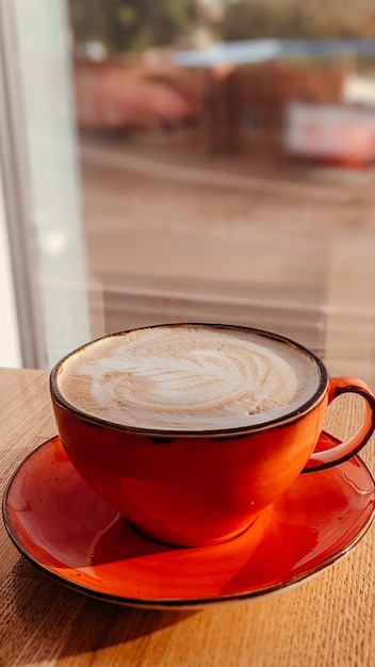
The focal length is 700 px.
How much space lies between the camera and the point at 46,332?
1.16 m

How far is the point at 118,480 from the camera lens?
0.92 feet

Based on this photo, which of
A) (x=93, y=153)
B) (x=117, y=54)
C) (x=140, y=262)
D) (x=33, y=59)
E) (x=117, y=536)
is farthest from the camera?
(x=93, y=153)

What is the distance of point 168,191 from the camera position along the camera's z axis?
374cm

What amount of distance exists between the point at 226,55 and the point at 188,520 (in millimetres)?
4140

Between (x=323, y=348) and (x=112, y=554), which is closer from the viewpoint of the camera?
(x=112, y=554)

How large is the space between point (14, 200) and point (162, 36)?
2.88 m

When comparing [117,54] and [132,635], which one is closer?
[132,635]

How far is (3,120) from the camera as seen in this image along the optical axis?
3.58ft

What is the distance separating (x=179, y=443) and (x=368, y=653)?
4.2 inches

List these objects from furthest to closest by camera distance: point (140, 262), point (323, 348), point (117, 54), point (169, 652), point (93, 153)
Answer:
1. point (93, 153)
2. point (117, 54)
3. point (140, 262)
4. point (323, 348)
5. point (169, 652)

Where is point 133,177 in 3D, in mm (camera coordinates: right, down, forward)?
(-301, -874, 3924)

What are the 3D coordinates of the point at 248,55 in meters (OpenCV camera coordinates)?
(0.35, -1.60, 4.04)

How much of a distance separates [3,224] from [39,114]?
246mm

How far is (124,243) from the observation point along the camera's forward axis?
2.38 meters

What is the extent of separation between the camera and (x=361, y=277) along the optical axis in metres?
2.00

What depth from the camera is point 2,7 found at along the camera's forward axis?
107cm

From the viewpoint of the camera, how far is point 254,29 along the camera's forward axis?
3.97 m

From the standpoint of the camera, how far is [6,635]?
273mm

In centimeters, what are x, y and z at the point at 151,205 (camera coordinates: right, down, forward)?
(-17, -61, 334)

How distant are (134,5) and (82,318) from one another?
2.51m

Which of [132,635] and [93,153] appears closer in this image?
[132,635]

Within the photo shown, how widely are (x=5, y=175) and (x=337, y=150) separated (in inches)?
118
